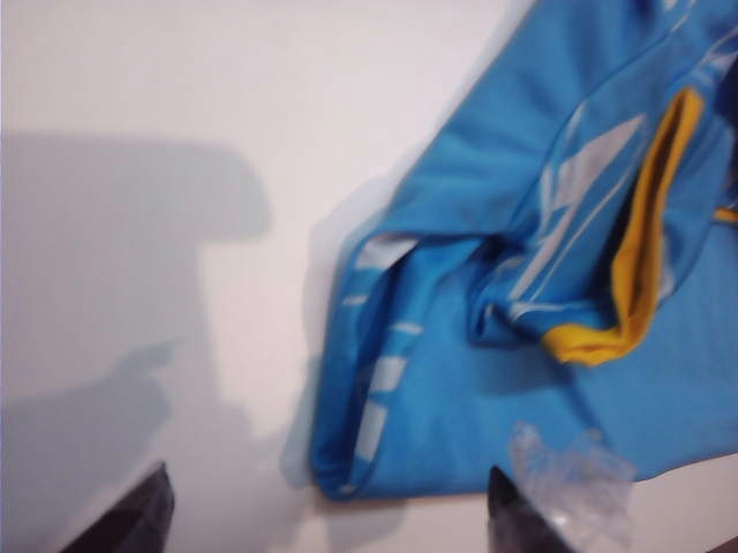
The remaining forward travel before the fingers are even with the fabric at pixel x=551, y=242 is 12 cm.
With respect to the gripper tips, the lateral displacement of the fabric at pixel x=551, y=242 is 8 cm to the right.
